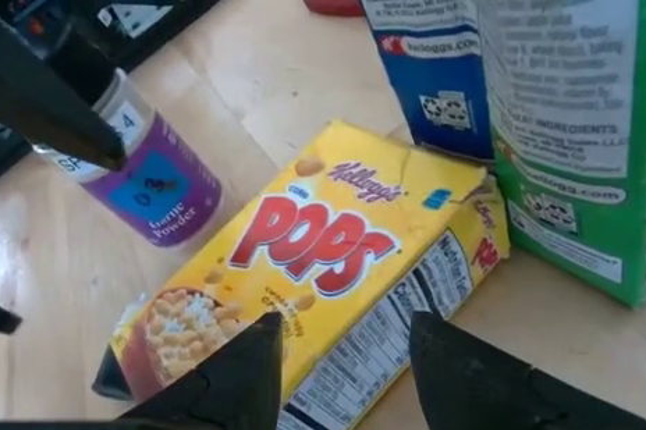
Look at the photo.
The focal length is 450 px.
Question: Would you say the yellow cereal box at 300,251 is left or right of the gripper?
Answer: left

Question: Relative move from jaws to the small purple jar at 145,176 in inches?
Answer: 2.9 inches to the left, 0.8 inches up and 3.4 inches forward

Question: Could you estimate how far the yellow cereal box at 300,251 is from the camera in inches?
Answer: 5.7 inches

